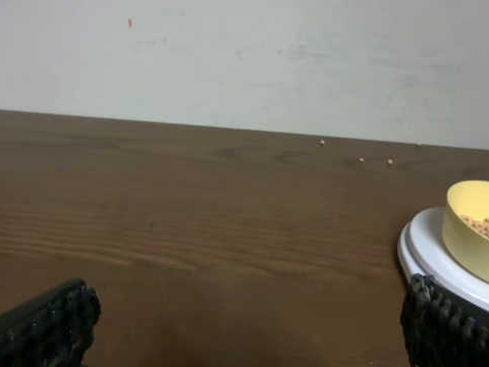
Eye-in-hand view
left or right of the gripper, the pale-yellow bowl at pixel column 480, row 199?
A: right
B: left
A
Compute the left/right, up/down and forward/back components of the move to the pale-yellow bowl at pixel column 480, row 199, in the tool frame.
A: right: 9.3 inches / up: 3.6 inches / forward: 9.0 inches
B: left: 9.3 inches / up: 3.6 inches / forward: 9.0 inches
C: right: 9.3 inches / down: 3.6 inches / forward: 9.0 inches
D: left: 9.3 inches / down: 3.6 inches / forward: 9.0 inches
C
